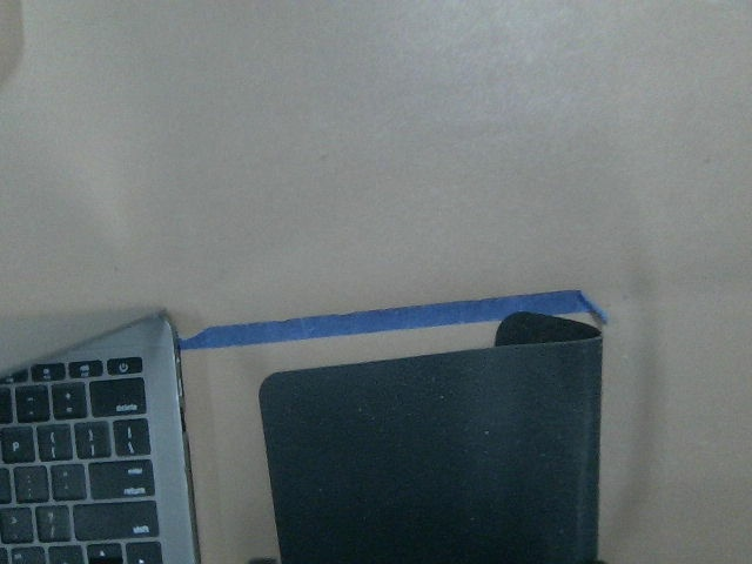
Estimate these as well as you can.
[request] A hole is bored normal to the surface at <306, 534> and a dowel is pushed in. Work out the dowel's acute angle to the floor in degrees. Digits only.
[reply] 86
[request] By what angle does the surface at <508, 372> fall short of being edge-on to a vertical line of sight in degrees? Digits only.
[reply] 66
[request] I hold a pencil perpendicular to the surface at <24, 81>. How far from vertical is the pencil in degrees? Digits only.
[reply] 0
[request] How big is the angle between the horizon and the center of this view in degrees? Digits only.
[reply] 83
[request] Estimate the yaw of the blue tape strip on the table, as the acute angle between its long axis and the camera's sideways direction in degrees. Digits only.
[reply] 5
